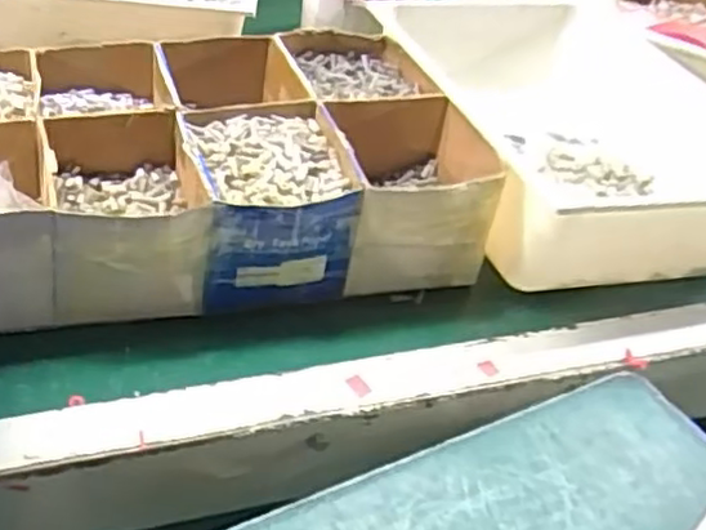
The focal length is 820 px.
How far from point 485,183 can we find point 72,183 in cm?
34.3

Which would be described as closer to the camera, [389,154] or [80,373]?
[80,373]

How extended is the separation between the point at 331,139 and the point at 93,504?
0.352 m

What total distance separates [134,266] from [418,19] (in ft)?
1.603

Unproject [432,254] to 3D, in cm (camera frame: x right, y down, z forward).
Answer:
(6.3, -1.0, 73.0)

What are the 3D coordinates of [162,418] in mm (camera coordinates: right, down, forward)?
(-138, 111, 592)

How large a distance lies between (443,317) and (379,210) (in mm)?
122

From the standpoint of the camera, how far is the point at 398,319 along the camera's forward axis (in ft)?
2.391

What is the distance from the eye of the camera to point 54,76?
29.97 inches

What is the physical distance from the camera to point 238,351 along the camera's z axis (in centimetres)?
66.5

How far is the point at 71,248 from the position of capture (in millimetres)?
607

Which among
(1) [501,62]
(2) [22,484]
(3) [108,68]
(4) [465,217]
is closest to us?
(2) [22,484]

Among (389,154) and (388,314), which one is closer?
(388,314)

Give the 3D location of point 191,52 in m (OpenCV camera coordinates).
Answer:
(-0.160, -0.211, 0.793)

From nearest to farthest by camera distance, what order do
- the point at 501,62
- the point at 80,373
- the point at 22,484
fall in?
the point at 22,484
the point at 80,373
the point at 501,62

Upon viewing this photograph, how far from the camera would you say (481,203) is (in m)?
0.701

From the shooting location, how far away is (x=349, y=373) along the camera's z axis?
666 mm

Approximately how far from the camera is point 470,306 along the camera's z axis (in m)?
0.768

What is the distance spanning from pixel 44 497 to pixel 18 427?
0.051 m

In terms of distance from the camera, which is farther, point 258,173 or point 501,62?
point 501,62

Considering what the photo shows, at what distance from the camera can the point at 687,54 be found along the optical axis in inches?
38.34

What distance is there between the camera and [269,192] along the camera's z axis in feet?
2.162

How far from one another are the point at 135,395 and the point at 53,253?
4.90 inches
